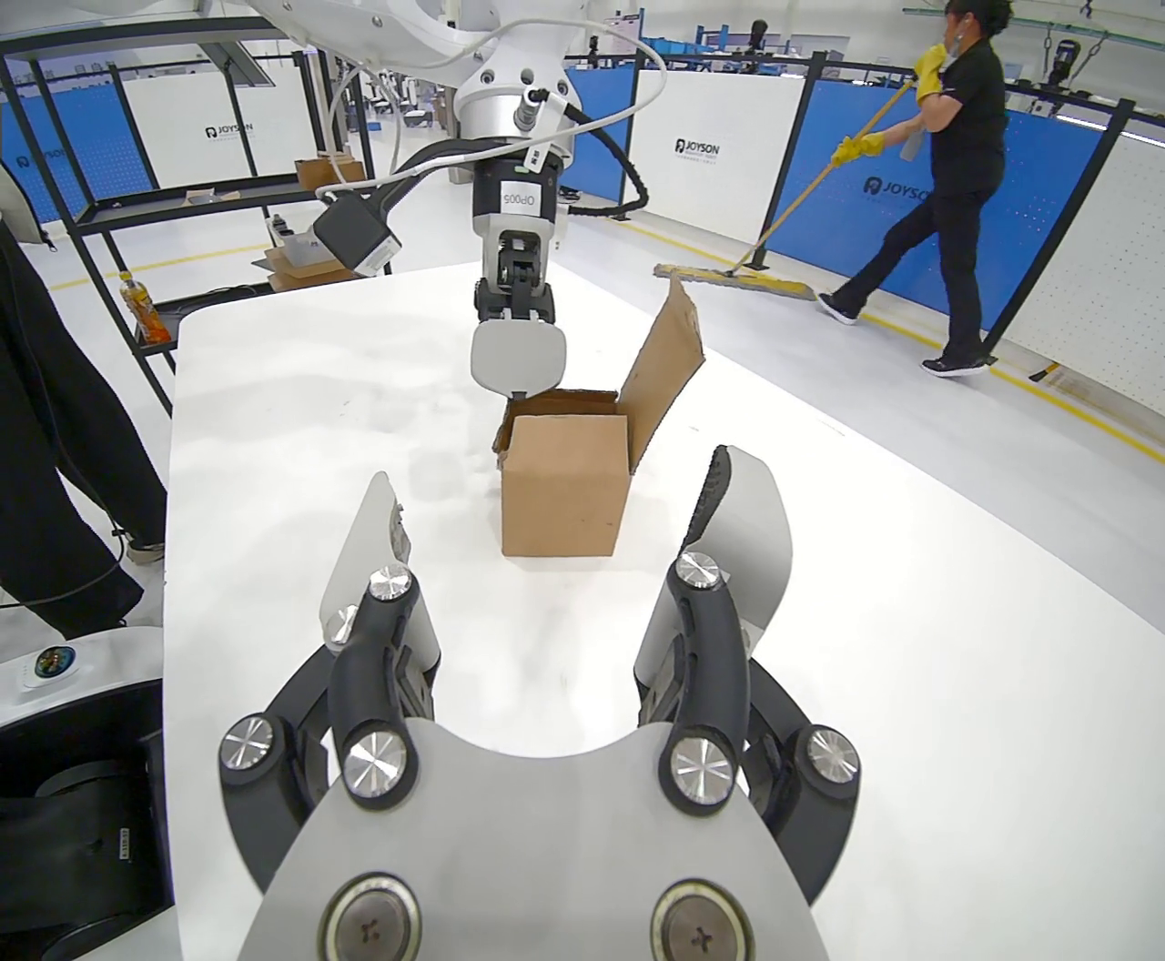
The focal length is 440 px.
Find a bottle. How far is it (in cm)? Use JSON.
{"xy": [135, 295], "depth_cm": 106.2}
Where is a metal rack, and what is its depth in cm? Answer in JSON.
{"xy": [103, 215], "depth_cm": 106.4}
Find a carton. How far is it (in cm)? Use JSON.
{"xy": [568, 451], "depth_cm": 26.3}
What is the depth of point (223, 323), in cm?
57.1
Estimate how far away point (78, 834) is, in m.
0.476
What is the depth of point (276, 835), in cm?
6.4
